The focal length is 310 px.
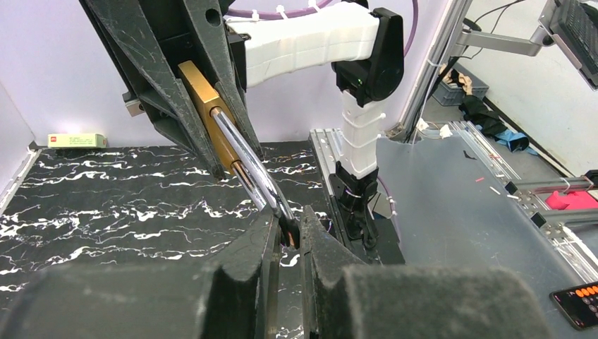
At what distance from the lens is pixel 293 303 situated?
55.8 cm

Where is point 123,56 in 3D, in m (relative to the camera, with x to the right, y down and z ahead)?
(-0.096, -0.065, 0.170)

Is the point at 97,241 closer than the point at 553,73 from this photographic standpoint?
Yes

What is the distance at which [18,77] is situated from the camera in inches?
26.87

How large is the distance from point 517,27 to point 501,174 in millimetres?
2165

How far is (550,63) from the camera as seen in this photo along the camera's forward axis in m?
2.170

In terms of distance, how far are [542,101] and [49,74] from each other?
2.885 metres

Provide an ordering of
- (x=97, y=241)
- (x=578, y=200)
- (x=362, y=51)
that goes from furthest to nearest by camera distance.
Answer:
(x=578, y=200) → (x=97, y=241) → (x=362, y=51)

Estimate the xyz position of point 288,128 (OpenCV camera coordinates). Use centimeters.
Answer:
(-1.4, -13.0, 89.9)

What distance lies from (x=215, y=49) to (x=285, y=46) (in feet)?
0.576

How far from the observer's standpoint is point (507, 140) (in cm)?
222.4

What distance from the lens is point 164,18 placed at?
0.174 metres

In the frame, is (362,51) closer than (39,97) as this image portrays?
Yes

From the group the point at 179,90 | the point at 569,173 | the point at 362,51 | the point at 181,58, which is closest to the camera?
the point at 179,90

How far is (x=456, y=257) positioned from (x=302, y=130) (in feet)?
1.711

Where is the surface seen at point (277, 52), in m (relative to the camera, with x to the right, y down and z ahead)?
(-0.017, -0.127, 0.322)

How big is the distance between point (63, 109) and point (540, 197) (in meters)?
1.276

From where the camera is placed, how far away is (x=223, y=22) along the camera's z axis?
168 millimetres

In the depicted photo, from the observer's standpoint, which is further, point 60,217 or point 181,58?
point 60,217

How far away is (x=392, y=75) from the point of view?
0.420 metres

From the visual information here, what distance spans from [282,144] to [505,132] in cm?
213.9

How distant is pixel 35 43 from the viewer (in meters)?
0.639

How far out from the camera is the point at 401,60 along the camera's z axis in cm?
40.7
